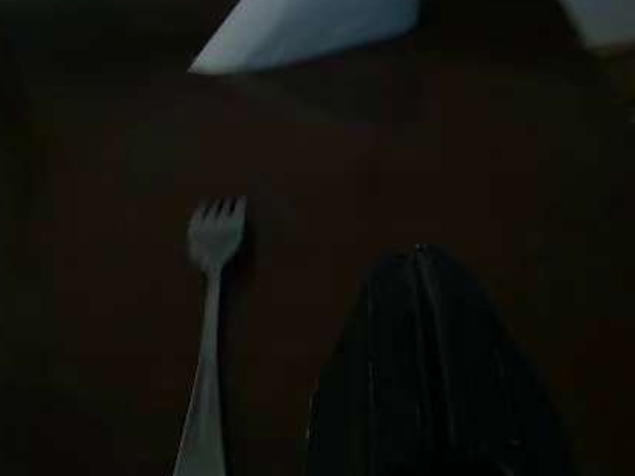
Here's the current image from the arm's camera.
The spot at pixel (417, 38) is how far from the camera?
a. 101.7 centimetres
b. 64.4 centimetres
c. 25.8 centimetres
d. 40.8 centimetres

d.

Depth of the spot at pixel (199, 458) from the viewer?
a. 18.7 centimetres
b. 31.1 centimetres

a.

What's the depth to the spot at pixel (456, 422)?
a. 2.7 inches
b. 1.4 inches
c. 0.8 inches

a.

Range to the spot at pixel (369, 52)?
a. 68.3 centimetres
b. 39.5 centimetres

b.

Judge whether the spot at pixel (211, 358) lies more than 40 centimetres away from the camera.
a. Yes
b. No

b.

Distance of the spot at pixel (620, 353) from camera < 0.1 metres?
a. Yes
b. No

b.

